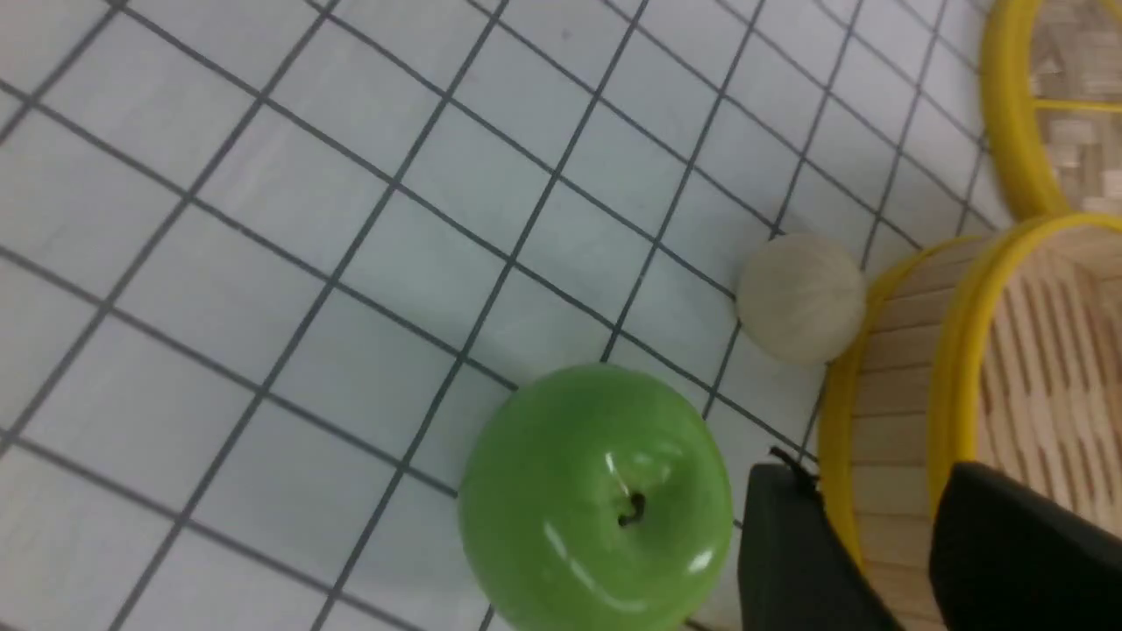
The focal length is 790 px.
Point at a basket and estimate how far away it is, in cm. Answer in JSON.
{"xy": [976, 378], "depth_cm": 27.4}
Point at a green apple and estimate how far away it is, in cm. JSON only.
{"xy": [598, 498], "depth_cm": 19.9}
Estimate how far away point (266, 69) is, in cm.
25.3
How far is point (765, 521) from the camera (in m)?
0.10
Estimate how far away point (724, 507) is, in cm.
21.8
